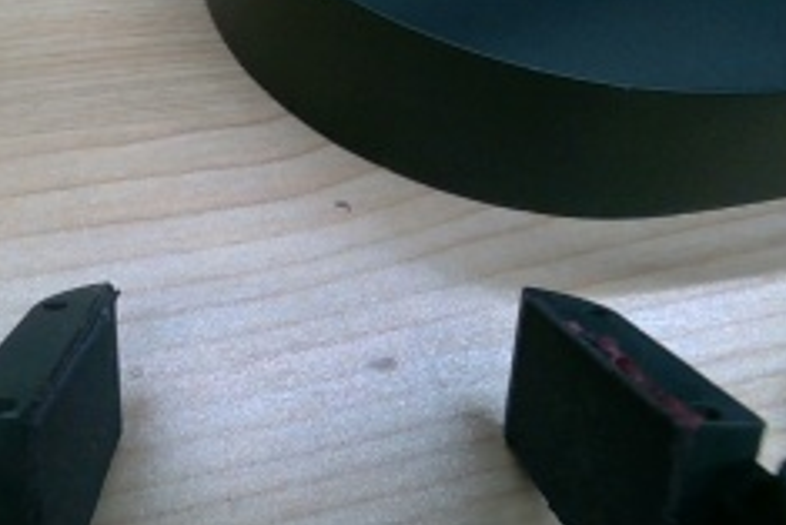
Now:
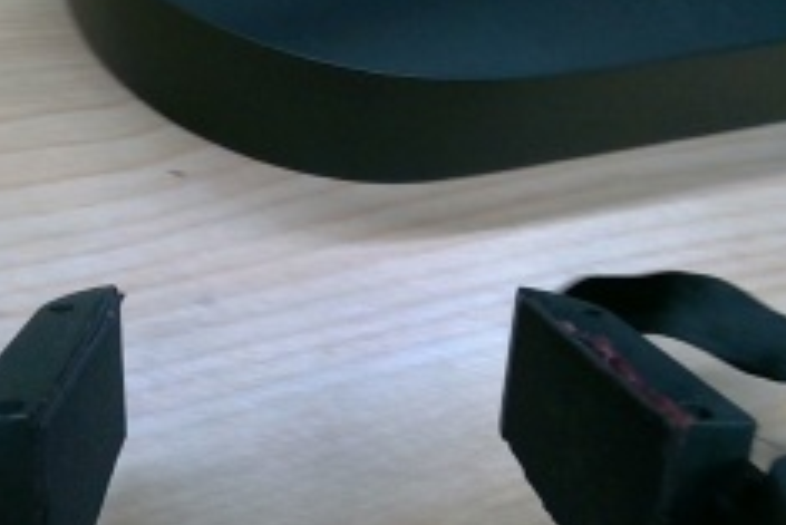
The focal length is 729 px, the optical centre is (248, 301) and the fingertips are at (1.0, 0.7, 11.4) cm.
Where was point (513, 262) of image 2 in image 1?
[768, 322]
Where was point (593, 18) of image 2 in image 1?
out of view
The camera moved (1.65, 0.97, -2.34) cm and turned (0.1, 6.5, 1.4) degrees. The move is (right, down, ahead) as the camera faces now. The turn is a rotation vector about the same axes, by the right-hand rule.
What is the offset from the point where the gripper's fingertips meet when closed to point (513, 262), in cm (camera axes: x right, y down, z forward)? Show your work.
Same point in image 1: (768, 322)
Lens distortion: small
Corrected for the turn = (768, 322) rotated by (-0.1, -6.5, -1.4) degrees = (652, 311)
Parallax in x = 652 − 513 = 139 px
Pixels from centre = 652 − 248 = 404 px
Depth = (focal length × move right − pixels from centre × move ahead) ÷ parallax = (729 × 1.65 − 404 × (-2.34)) ÷ 139 = (1202.85 − (-945.36)) ÷ 139 = 2148.21 ÷ 139 = 15.5 cm
Right of the camera = (x − centre x) × depth ÷ focal length = (513 − 248) × 15.5 ÷ 729 = 5.6 cm
Down from the camera = (y − centre y) × depth ÷ focal length = (262 − 301) × 15.5 ÷ 729 = -0.8 cm
From the fingertips = (right, down, depth) − fingertips = (5.6, -0.8, 15.5) − (1.0, 0.7, 11.4) = (4.6, -1.5, 4.1) cm
Is that point where the fingertips would close? no
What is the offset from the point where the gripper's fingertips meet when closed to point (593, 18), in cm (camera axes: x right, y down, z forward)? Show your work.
Same point in image 1: out of view, so can't triangulate
Depth ≈ 18.8 cm
Right of the camera = (x − centre x) × depth ÷ focal length = (593 − 248) × 18.8 ÷ 729 = 8.9 cm
Down from the camera = (y − centre y) × depth ÷ focal length = (18 − 301) × 18.8 ÷ 729 = -7.3 cm
From the fingertips = (right, down, depth) − fingertips = (8.9, -7.3, 18.8) − (1.0, 0.7, 11.4) = (7.9, -8.0, 7.4) cm
Is that point where the fingertips would close? no
